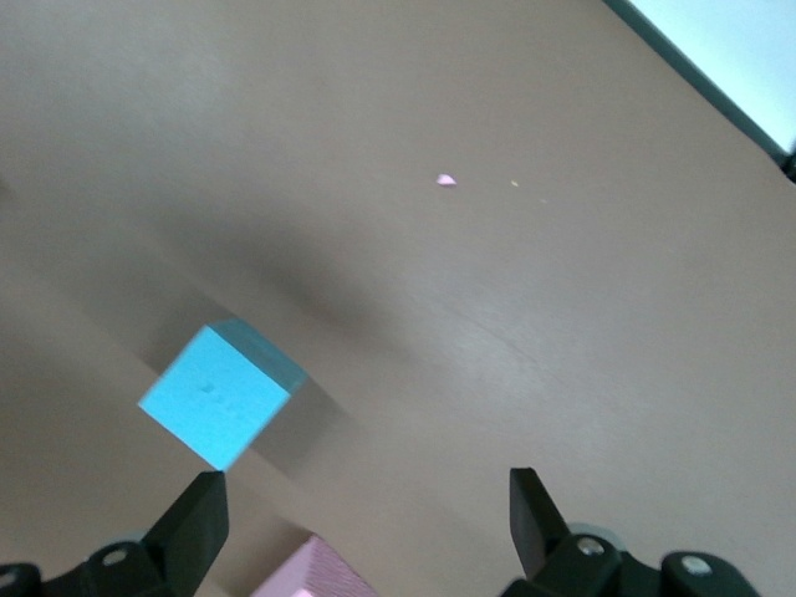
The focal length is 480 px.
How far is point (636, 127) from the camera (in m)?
0.326
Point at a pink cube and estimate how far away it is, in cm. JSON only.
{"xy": [316, 571], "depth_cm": 29.4}
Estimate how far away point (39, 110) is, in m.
0.309
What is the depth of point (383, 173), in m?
0.320
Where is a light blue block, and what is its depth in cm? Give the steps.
Location: (230, 379)
Endpoints: (181, 440), (265, 340)
Apparent size = sqrt((265 - 181)^2 + (440 - 340)^2) = 131 px
Real size ≈ 7.5 cm
Depth = focal length * real size / apparent size = 480 * 7.5 / 131 = 27.5 cm
